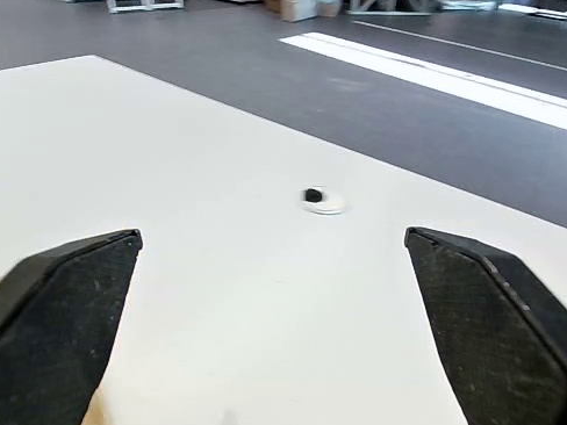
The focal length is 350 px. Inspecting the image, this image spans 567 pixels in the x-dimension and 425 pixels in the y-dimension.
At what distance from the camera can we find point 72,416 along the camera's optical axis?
0.223 feet

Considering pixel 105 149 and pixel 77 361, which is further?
pixel 105 149

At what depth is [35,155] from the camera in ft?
1.476

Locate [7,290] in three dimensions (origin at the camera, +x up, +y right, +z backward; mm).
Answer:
(-14, -49, -61)

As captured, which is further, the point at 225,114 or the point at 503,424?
the point at 225,114

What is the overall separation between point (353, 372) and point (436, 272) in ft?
0.597

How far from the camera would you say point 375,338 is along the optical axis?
0.867 feet

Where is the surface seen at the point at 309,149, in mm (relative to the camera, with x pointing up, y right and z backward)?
(92, 38, -512)

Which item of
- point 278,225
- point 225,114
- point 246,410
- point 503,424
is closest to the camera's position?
point 503,424

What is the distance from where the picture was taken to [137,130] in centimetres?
52.3

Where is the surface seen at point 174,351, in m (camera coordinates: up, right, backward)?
(-0.097, -0.076, -0.240)

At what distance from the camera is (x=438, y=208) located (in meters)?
0.406

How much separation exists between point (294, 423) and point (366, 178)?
312mm

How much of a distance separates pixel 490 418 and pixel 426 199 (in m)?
0.382

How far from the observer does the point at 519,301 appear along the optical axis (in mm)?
62

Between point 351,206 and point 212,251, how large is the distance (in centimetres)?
16.6

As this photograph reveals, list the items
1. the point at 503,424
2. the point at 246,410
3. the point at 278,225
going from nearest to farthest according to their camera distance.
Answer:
the point at 503,424 < the point at 246,410 < the point at 278,225

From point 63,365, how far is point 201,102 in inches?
24.13

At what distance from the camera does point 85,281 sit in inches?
2.87

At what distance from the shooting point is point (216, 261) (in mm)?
317

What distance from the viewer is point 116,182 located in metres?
0.412

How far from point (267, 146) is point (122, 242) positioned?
0.429 meters

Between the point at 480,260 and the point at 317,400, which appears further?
the point at 317,400
